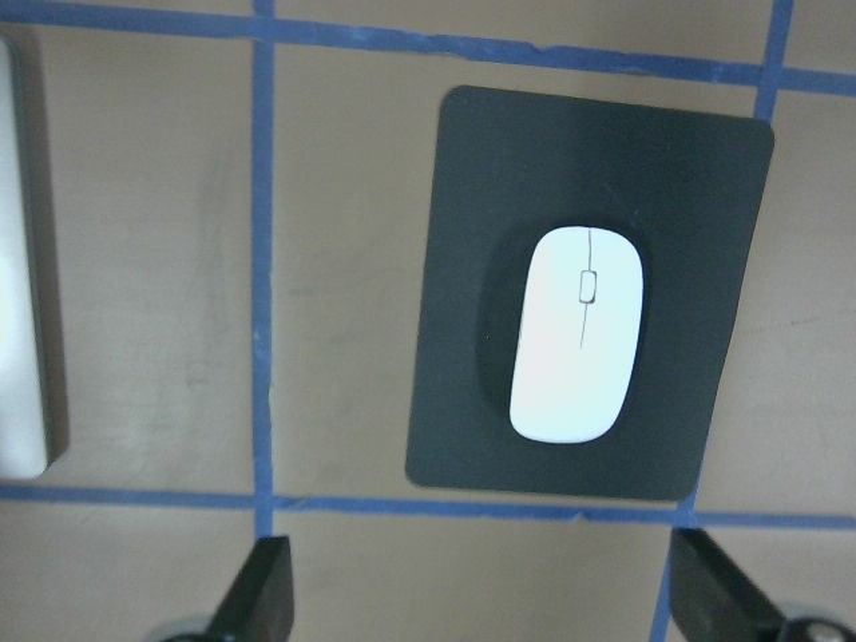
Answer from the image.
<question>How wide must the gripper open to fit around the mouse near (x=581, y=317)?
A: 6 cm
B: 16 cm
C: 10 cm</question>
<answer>A: 6 cm</answer>
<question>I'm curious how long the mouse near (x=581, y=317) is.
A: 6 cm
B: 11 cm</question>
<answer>B: 11 cm</answer>
